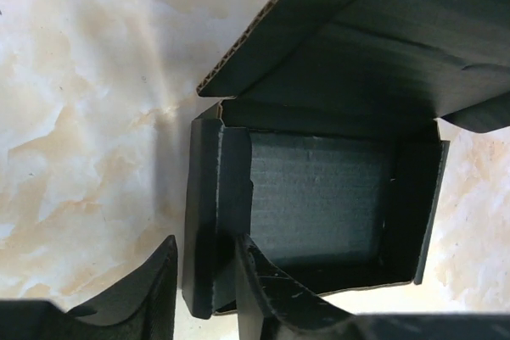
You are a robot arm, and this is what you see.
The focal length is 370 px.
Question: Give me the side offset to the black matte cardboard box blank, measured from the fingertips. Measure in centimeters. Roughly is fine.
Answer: Right: 5 centimeters.

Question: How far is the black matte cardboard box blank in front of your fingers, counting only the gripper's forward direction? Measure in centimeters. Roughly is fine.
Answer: About 3 centimeters.

